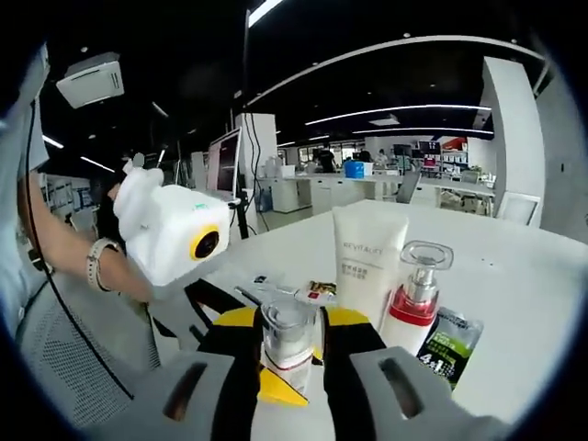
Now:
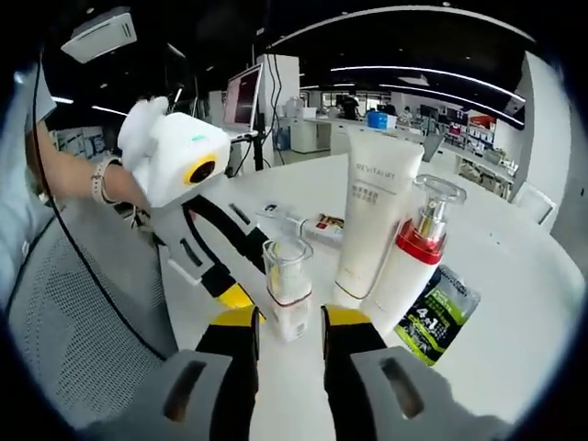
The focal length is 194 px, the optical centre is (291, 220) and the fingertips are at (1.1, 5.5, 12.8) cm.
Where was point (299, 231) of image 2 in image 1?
[293, 299]
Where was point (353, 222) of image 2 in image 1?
[346, 299]
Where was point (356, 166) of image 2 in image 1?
[344, 244]
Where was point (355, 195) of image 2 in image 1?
[345, 273]
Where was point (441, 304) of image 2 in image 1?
[444, 345]
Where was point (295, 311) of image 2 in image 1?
[295, 375]
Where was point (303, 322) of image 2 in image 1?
[303, 384]
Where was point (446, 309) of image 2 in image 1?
[449, 347]
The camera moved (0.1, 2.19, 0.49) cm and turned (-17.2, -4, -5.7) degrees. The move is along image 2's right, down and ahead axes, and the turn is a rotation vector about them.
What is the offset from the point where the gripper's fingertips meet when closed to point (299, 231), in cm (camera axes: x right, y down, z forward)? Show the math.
Same point in image 1: (293, 299)
Lens distortion: small
With the camera's turn undone = (293, 299) rotated by (17.2, 4, 5.7) degrees = (301, 237)
Shift in y = 237 − 231 = 6 px, too small to triangulate
Estimated depth ≈ 31.4 cm
Right of the camera = (x − centre x) × depth ÷ focal length = (299 − 291) × 31.4 ÷ 194 = 1.3 cm
Down from the camera = (y − centre y) × depth ÷ focal length = (231 − 220) × 31.4 ÷ 194 = 1.8 cm
From the fingertips = (right, down, depth) − fingertips = (1.3, 1.8, 31.4) − (1.1, 5.5, 12.8) = (0.2, -3.7, 18.6) cm
Between the fingers? no
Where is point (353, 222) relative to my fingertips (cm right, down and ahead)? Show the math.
Same point in image 1: (346, 299)
Lens distortion: too large to triangulate
Estimated depth ≈ 15.5 cm
Right of the camera ≈ 5.1 cm
Down from the camera ≈ 0.2 cm
From the fingertips = (right, down, depth) − fingertips = (5.1, 0.2, 15.5) − (1.1, 5.5, 12.8) = (4.0, -5.3, 2.7) cm
Between the fingers? no
